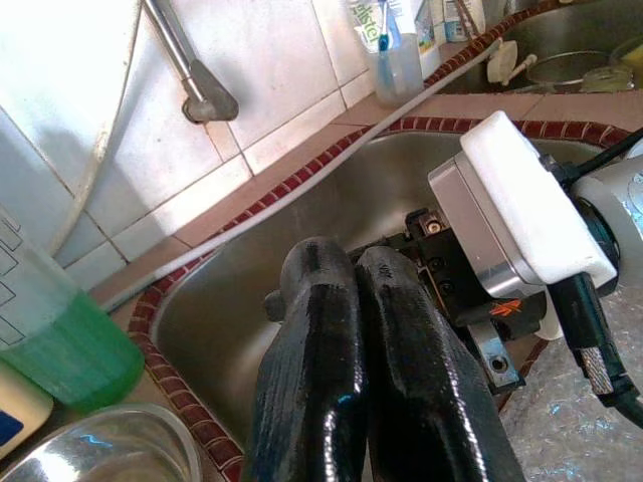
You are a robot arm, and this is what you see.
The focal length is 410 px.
Judging from the image, how far is pixel (227, 111) from pixel (83, 360)? Give it in mm. Number only.
Answer:
275
Work out how far pixel (14, 34) is from the camera's viewpoint. Give it in mm. Number only.
Answer:
360
Tell me how far into the scene pixel (227, 111) sits, measured from the camera. Give it in mm. Number only.
Answer:
428
If you measured from the camera, how much farther would pixel (268, 112) be than pixel (244, 290)? Give it in mm. Number only.
Answer:
81
Guess how far pixel (83, 360) is from the lens. Give it in mm. Number only.
Answer:
279
Find the depth of pixel (176, 16). Give it in mm. Number only.
Answer:
439
